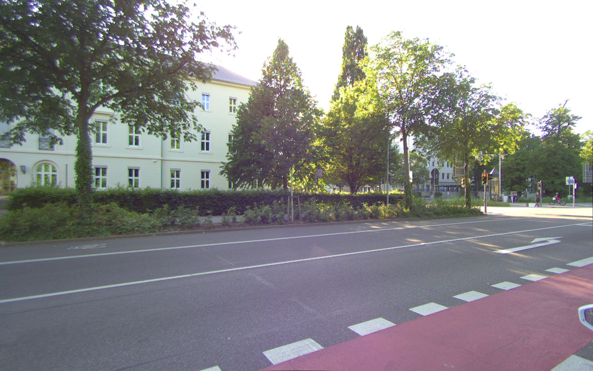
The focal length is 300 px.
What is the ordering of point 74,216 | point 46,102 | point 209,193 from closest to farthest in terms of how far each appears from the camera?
1. point 74,216
2. point 46,102
3. point 209,193

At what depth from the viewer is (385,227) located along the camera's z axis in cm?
1233

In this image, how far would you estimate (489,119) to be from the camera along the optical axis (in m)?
23.2

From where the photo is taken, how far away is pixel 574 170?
52.3 m

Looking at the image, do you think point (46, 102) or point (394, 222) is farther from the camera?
point (394, 222)

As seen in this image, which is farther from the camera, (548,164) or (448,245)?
(548,164)

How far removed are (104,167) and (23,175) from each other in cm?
576

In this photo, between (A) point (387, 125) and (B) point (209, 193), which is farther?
(A) point (387, 125)

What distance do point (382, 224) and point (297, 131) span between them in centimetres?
626

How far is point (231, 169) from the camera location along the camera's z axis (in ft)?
79.2

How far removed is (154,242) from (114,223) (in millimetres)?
3002

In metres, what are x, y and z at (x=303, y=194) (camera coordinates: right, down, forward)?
(0.30, 0.44, 21.76)

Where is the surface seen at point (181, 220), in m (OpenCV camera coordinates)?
(-4.68, 1.24, 12.15)

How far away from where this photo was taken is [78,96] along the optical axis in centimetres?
1069

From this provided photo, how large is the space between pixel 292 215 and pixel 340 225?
11.6ft

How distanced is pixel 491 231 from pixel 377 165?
16.2 metres

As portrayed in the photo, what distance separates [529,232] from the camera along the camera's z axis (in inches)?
421

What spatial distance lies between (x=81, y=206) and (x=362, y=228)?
10274 mm

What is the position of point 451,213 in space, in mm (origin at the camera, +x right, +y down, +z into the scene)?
(10268, 1654, 20489)

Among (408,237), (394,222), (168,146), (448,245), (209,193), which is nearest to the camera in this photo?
(448,245)

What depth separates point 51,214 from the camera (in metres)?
10.1

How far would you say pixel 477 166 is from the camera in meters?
72.7

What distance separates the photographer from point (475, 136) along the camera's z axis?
19.5 metres
